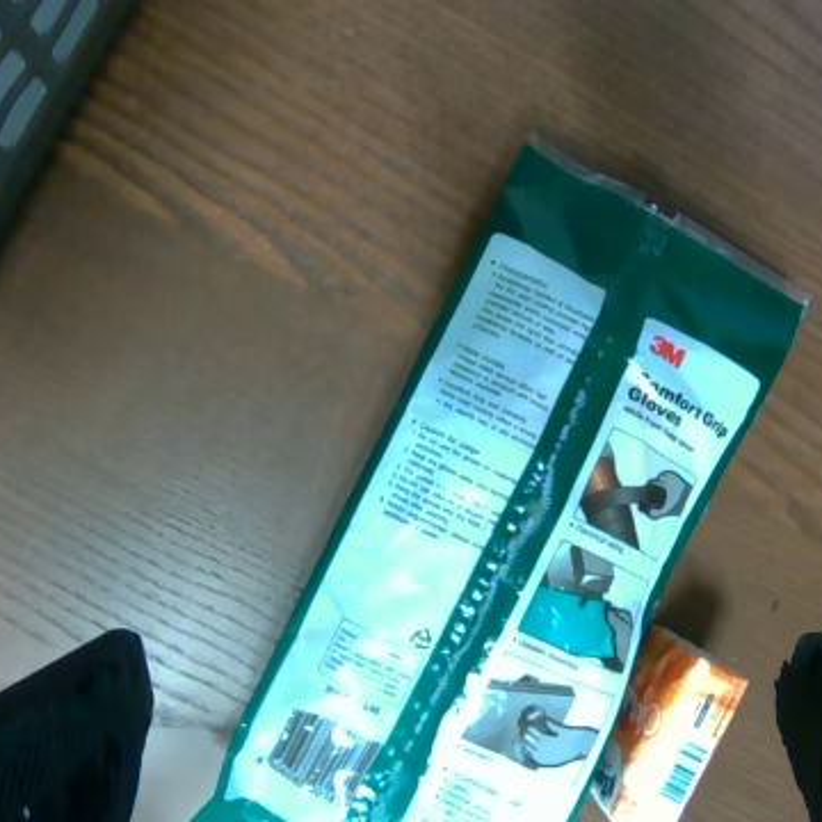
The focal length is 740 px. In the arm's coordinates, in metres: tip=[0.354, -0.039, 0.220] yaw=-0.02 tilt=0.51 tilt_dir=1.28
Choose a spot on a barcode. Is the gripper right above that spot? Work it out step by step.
Barcode: at (325, 756)
Where the gripper would land: (383, 515)
Error right in the picture ≈ -0.020 m
Error up in the picture ≈ -0.091 m
Picture right, in the arm's axes = (cos(yaw), sin(yaw)) = (cos(-0.02), sin(-0.02)) = (1.000, -0.020)
Picture up, in the arm's axes = (-sin(yaw), cos(yaw)) = (0.020, 1.000)
Move = error right · picture right + error up · picture up = -0.020 · (1.000, -0.020) + (-0.091) · (0.020, 1.000) = (-0.022, -0.091) m
New position = tip + move = (0.354, -0.039) + (-0.022, -0.091) = (0.332, -0.130) m
Distance to move = √((-0.022)² + (-0.091)²) = 0.094 m
Lined up (within 0.02 m)? 0.094 ≥ 0.02, so no
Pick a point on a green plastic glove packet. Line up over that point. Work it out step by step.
Green plastic glove packet: at (432, 715)
Where the gripper would land: (383, 515)
Error right in the picture ≈ 0.020 m
Error up in the picture ≈ -0.076 m
Picture right, in the arm's axes = (cos(yaw), sin(yaw)) = (cos(-0.02), sin(-0.02)) = (1.000, -0.020)
Picture up, in the arm's axes = (-sin(yaw), cos(yaw)) = (0.020, 1.000)
Move = error right · picture right + error up · picture up = 0.020 · (1.000, -0.020) + (-0.076) · (0.020, 1.000) = (0.018, -0.076) m
New position = tip + move = (0.354, -0.039) + (0.018, -0.076) = (0.372, -0.115) m
Distance to move = √(0.018² + (-0.076)²) = 0.078 m
Lined up before moving (within 0.02 m)? 0.078 ≥ 0.02, so no
